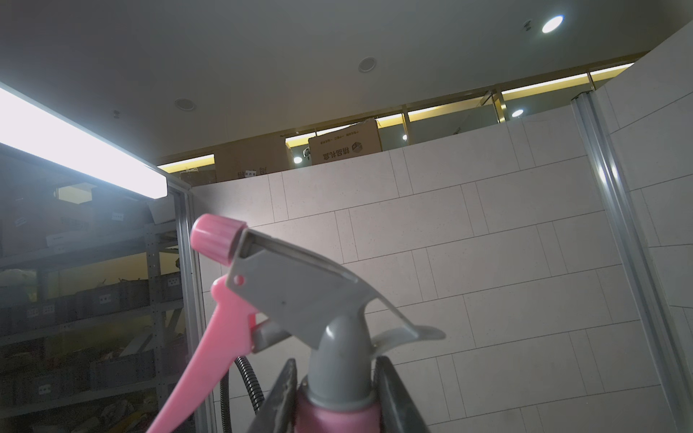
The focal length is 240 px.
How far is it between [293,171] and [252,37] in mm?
1214

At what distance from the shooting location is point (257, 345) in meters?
0.105

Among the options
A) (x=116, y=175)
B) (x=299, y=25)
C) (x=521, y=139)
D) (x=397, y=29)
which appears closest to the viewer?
(x=116, y=175)

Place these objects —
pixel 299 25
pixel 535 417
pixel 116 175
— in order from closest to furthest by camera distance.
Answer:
pixel 116 175
pixel 535 417
pixel 299 25

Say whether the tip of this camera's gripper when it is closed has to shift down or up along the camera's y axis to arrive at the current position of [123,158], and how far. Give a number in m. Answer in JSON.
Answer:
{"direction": "up", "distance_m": 0.166}

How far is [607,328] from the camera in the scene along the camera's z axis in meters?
0.535

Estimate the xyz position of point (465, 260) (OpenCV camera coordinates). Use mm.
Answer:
(310, 68, 581)

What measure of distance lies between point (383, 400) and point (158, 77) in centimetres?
206.8

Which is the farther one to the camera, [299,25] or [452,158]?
[299,25]

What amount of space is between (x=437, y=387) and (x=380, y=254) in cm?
30.5

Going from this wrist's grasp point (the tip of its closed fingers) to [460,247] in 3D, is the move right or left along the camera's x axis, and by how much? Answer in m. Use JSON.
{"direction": "right", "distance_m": 0.299}

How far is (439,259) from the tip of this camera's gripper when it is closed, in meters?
0.550

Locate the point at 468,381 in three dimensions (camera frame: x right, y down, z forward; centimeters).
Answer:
(29.9, 31.8, 54.6)

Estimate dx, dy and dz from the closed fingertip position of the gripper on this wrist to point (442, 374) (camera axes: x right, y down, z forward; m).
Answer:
(0.243, 0.255, 0.457)

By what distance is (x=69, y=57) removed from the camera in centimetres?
133.3

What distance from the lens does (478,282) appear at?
57.2 centimetres

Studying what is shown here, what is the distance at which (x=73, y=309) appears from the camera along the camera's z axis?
1716 mm

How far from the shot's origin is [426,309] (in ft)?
1.881

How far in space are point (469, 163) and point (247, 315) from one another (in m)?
0.659

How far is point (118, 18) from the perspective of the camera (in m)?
1.194

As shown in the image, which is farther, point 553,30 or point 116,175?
point 553,30

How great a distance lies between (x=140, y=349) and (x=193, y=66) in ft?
6.039

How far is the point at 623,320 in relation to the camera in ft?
1.752

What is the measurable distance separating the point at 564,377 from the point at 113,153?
3.197ft

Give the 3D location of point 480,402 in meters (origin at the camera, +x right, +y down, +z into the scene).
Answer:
(0.323, 0.358, 0.538)

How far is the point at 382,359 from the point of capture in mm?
91
